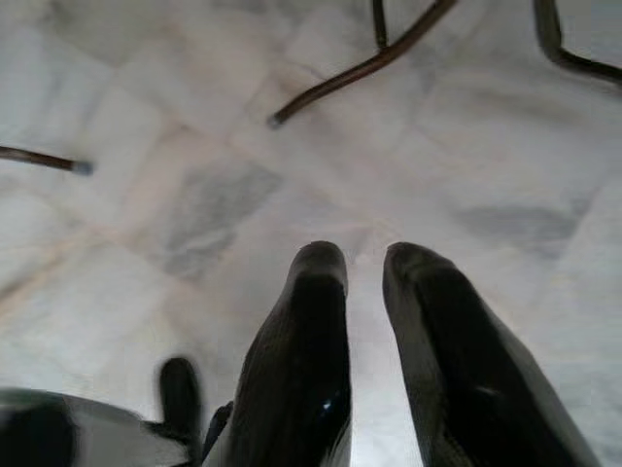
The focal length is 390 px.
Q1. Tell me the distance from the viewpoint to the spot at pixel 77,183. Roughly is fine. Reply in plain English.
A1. It's about 768 mm away.

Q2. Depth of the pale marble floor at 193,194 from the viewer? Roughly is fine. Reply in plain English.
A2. Around 717 mm.

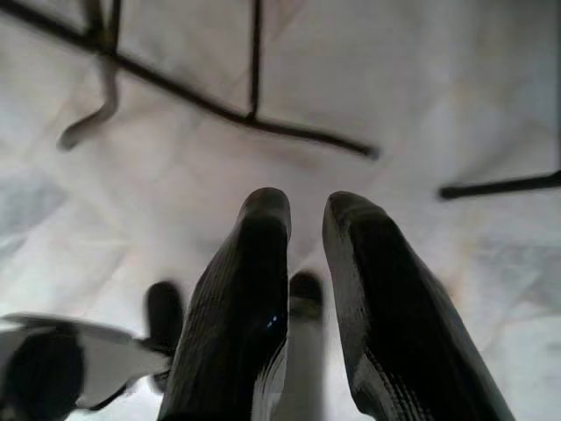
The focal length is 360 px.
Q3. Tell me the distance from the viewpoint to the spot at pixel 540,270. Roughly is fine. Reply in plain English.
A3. It's about 606 mm away.

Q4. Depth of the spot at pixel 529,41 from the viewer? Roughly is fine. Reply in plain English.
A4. Around 840 mm.

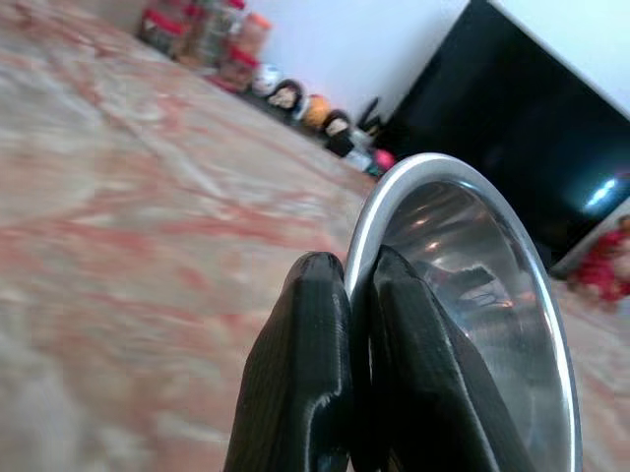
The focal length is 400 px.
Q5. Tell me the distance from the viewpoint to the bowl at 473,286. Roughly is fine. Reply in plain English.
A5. It's about 158 mm away.

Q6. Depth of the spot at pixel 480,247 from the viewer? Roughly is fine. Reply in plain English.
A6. Around 156 mm.

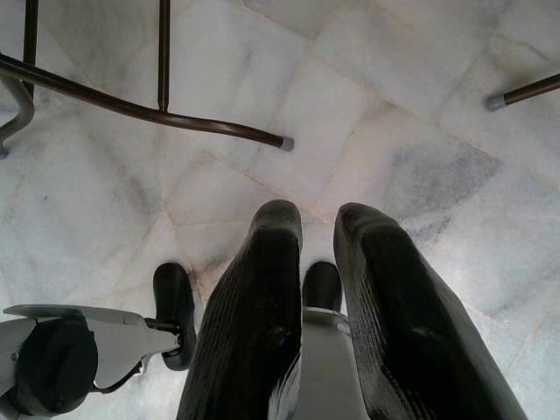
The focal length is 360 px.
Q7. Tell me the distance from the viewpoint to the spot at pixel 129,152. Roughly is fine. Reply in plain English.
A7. It's about 714 mm away.

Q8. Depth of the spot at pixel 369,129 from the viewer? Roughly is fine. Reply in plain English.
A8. Around 659 mm.

